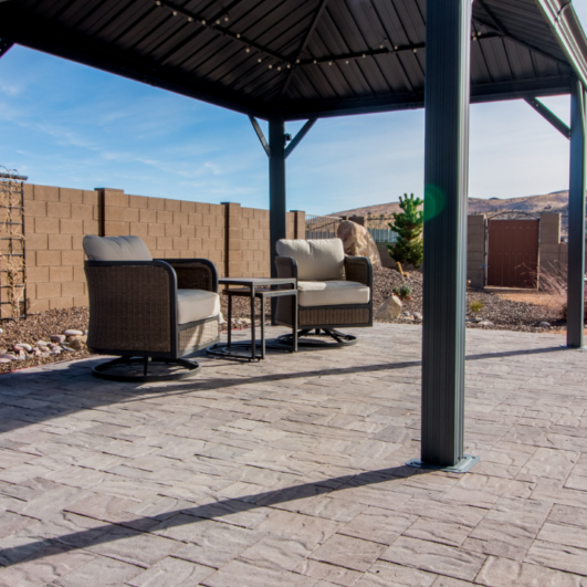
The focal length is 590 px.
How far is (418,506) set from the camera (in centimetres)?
216

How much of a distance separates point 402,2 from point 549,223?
28.7 ft

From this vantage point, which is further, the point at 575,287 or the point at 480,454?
the point at 575,287

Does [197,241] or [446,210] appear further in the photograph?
[197,241]

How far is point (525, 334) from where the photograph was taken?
628 cm

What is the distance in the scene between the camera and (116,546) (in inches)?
73.5

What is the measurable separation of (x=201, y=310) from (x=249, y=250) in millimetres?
6054

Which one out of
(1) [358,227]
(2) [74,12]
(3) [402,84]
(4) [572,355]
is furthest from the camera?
(1) [358,227]

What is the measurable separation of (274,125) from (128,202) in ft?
8.63

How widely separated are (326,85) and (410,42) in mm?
1102

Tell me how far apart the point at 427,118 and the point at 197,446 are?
1.79m

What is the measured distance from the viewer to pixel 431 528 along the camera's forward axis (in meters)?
1.99

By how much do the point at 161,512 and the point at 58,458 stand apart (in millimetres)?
789

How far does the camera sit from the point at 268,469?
2.50 meters

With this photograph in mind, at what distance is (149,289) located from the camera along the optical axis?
3.98 m

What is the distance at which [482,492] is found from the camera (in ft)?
7.50

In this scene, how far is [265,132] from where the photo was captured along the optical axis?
6.72 metres

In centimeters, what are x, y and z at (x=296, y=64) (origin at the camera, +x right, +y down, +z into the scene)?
(4, -246, 611)

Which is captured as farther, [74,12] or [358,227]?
[358,227]

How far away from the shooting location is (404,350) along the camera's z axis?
5200 mm

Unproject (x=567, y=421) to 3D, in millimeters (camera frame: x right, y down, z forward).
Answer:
(1466, 678, 3212)

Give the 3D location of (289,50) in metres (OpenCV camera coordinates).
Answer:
(-0.04, -2.51, 5.86)

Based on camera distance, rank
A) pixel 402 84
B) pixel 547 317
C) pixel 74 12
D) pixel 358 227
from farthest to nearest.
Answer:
pixel 358 227, pixel 547 317, pixel 402 84, pixel 74 12
